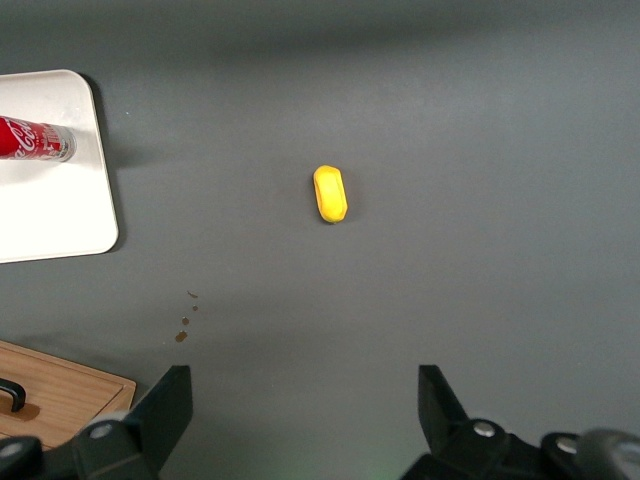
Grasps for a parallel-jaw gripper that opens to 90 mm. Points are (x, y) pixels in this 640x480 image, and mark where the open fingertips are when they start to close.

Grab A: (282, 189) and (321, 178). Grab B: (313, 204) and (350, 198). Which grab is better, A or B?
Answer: B

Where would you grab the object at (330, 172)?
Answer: [[310, 197], [350, 189]]

